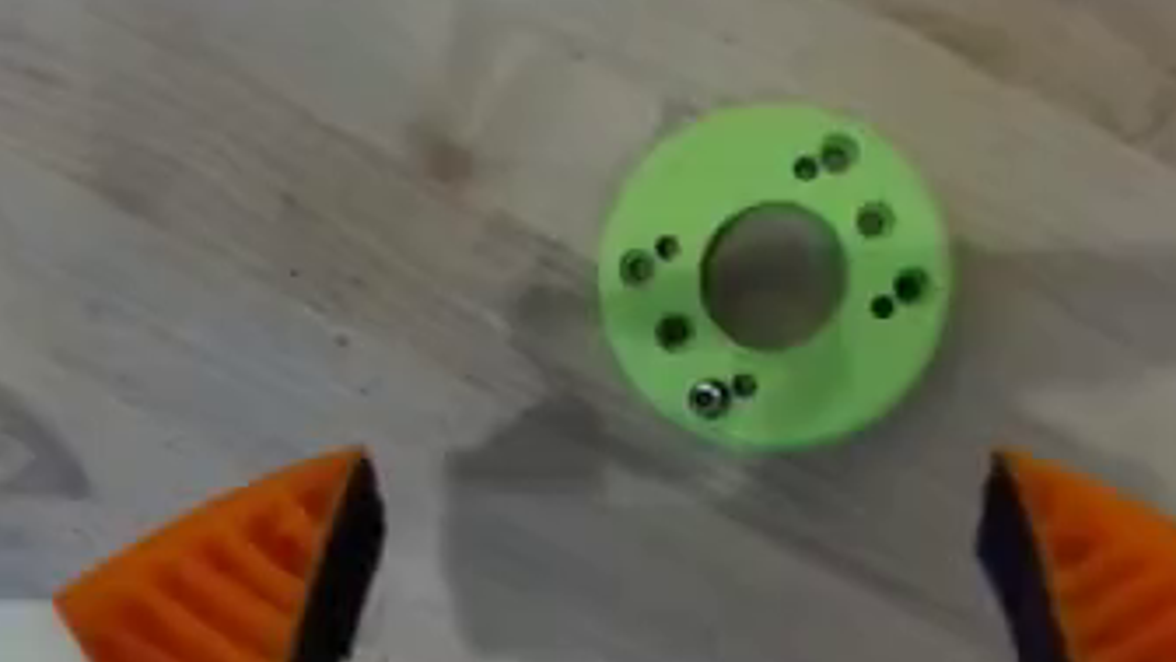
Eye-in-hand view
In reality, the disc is 0.090 m wide.
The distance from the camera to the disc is 0.341 m.
